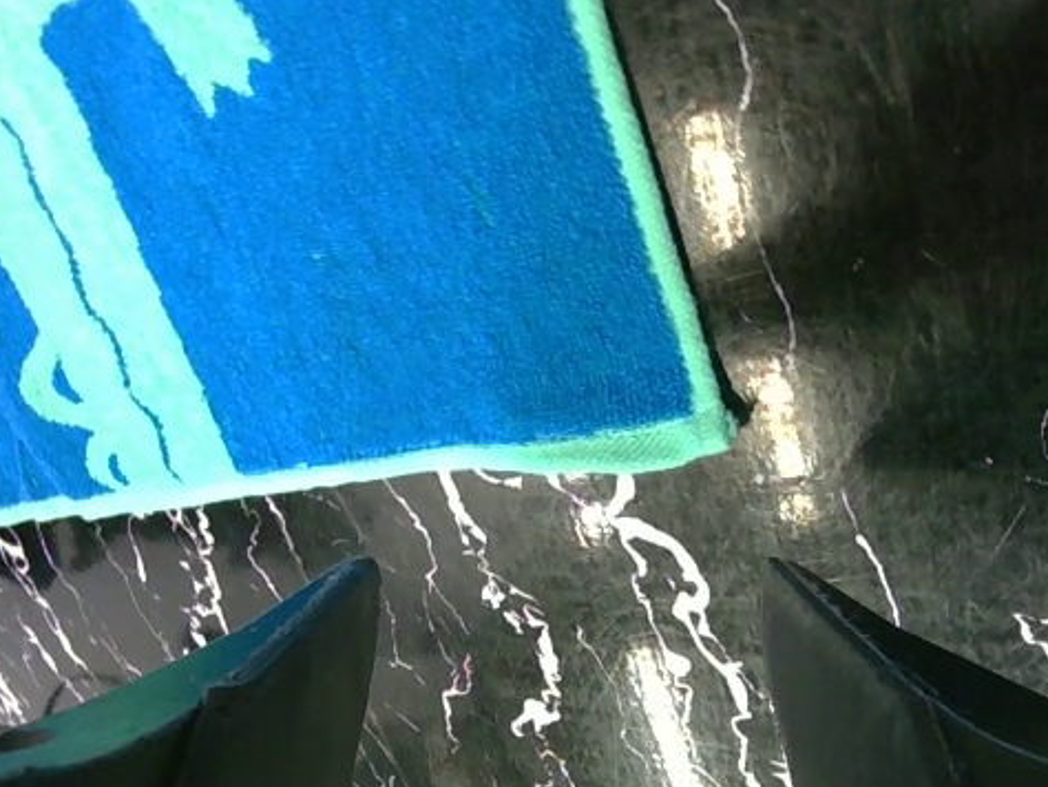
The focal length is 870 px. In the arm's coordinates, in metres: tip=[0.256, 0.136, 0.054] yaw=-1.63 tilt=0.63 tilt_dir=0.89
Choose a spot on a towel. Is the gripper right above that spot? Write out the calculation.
Towel: at (242, 213)
Where the gripper would land: (677, 467)
Offset right in the image: about -0.115 m
Offset up in the image: about 0.041 m
Image right, in the arm's axes = (cos(yaw), sin(yaw)) = (cos(-1.63), sin(-1.63)) = (-0.059, -0.998)
Image up, in the arm's axes = (-sin(yaw), cos(yaw)) = (0.998, -0.059)
Move = offset right * image right + offset up * image up = -0.115 * (-0.059, -0.998) + 0.041 * (0.998, -0.059) = (0.048, 0.112) m
Target = tip + move = (0.256, 0.136) + (0.048, 0.112) = (0.304, 0.248) m
Length of the move = sqrt(0.048^2 + 0.112^2) = 0.122 m
Lined up (within 0.02 m)? 0.122 >= 0.02, so no
